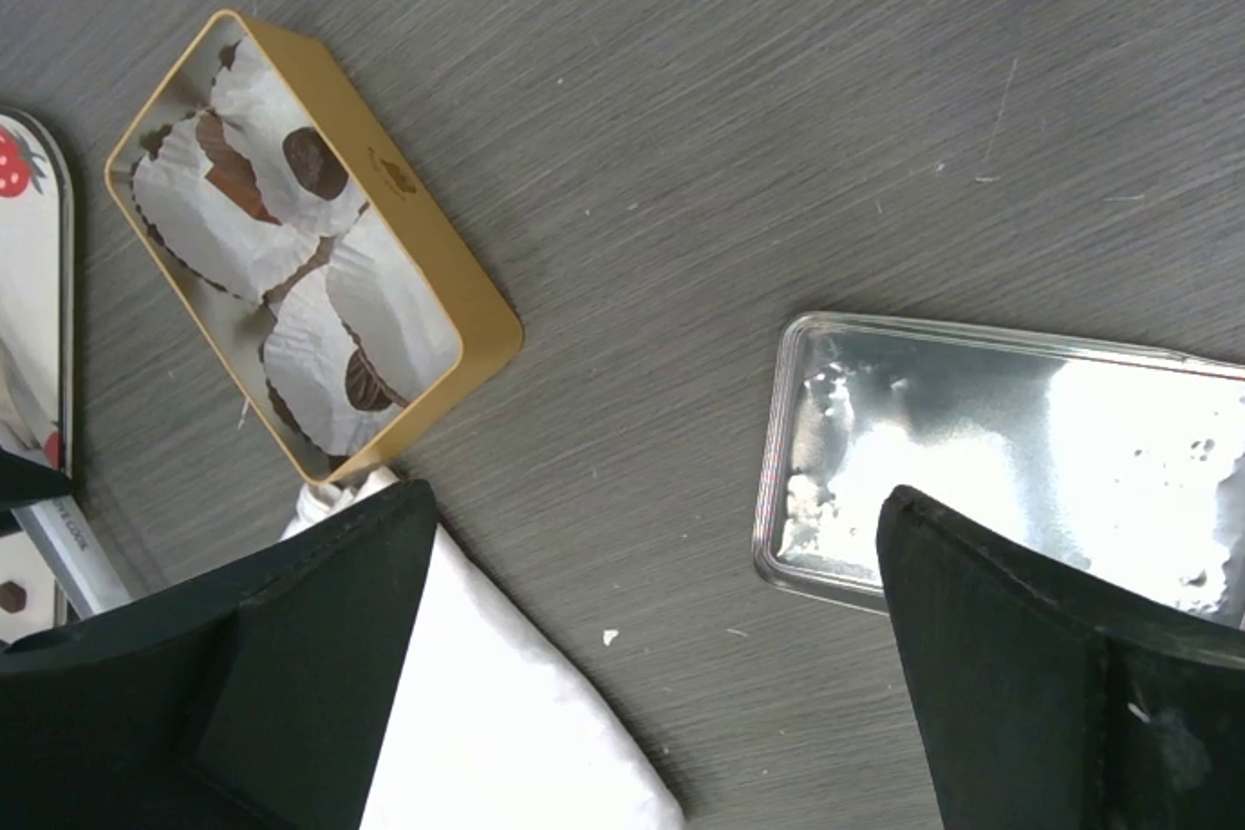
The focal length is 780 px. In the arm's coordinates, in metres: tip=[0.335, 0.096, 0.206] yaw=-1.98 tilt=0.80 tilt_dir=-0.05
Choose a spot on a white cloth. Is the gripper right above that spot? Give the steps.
White cloth: at (512, 756)
Going straight down, the gripper lands at: (813, 389)
Gap right in the image ≈ -0.143 m
Gap up in the image ≈ -0.187 m
Image right, in the arm's axes = (cos(yaw), sin(yaw)) = (cos(-1.98), sin(-1.98)) = (-0.398, -0.917)
Image up, in the arm's axes = (-sin(yaw), cos(yaw)) = (0.917, -0.398)
Move = gap right * image right + gap up * image up = -0.143 * (-0.398, -0.917) + (-0.187) * (0.917, -0.398) = (-0.115, 0.206) m
Target = tip + move = (0.335, 0.096) + (-0.115, 0.206) = (0.220, 0.302) m
Distance to move = sqrt((-0.115)^2 + 0.206^2) = 0.236 m
Lined up (within 0.02 m)? 0.236 >= 0.02, so no
